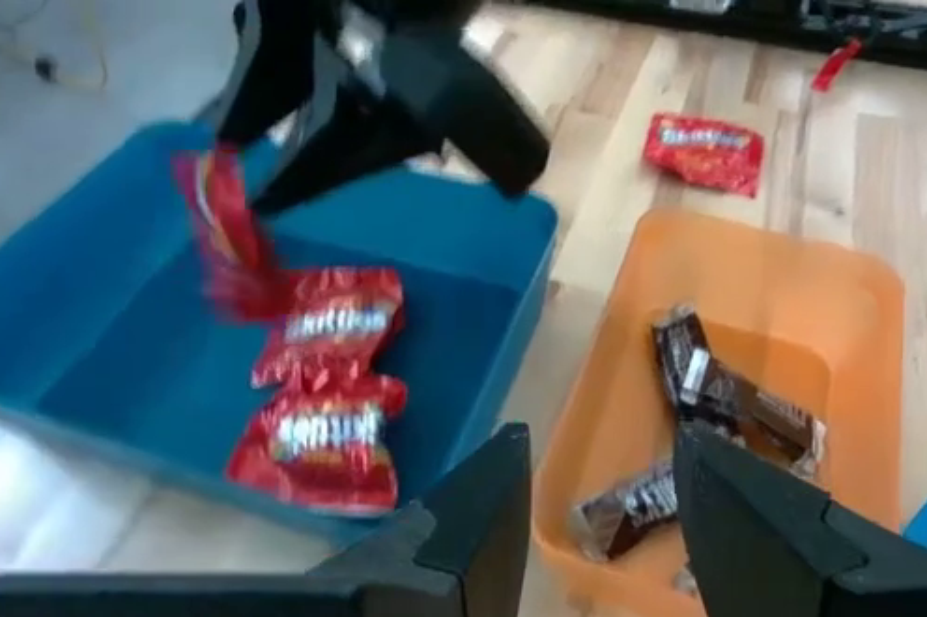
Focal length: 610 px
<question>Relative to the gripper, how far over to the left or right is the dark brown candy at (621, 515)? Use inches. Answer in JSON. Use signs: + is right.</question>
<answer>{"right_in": 0.8}</answer>
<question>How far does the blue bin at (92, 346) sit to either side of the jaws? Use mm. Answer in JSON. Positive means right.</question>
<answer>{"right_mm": -264}</answer>
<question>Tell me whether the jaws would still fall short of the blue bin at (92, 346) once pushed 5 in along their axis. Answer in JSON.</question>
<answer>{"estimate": true}</answer>
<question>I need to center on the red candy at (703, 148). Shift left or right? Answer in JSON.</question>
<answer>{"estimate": "right"}</answer>
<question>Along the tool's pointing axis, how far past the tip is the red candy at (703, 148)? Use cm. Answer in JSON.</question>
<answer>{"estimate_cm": 35.7}</answer>
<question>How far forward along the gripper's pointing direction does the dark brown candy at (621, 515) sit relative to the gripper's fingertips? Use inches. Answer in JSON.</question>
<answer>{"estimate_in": 4.9}</answer>
